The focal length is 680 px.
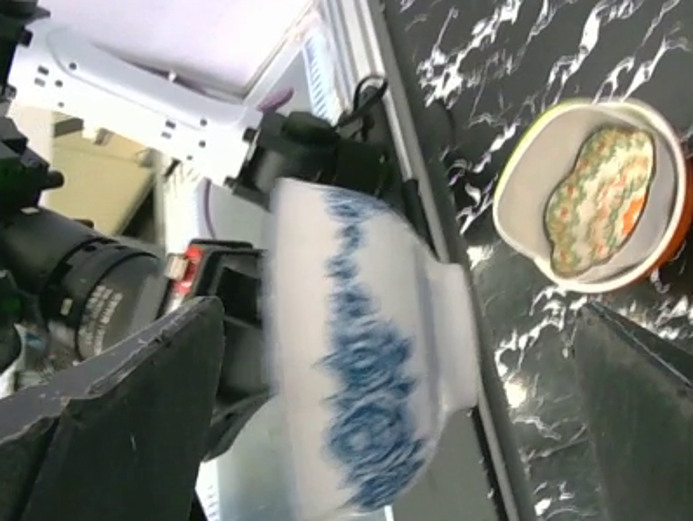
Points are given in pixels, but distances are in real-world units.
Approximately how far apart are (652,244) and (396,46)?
0.410m

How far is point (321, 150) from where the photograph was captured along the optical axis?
588 mm

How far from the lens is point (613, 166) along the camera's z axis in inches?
16.56

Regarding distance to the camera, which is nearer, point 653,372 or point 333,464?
point 653,372

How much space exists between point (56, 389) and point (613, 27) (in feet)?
1.564

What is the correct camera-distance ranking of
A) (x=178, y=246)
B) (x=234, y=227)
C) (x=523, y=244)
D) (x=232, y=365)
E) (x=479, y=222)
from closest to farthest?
(x=232, y=365) → (x=523, y=244) → (x=479, y=222) → (x=234, y=227) → (x=178, y=246)

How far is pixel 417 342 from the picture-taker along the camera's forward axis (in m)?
0.196

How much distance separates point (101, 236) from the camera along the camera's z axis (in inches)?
13.43

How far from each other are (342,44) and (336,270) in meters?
0.630

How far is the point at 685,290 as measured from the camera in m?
0.406

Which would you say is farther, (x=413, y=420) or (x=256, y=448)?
(x=256, y=448)

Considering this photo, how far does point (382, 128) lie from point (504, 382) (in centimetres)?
28.7

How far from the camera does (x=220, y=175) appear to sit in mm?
589

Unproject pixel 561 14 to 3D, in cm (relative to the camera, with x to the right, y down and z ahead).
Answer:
(16.8, -19.2, 51.3)

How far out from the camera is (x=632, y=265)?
0.381 m

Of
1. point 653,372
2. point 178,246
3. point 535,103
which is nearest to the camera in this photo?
point 653,372

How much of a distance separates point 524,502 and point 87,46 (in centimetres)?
48.7

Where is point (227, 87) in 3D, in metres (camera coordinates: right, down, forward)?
(-0.170, -0.248, 0.984)

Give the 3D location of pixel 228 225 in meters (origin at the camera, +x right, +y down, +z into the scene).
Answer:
(-0.161, -0.049, 0.956)

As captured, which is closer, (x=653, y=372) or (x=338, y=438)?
(x=653, y=372)

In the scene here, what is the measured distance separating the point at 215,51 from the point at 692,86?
664mm

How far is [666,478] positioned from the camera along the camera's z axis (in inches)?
3.69

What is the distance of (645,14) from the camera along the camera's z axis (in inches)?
17.73
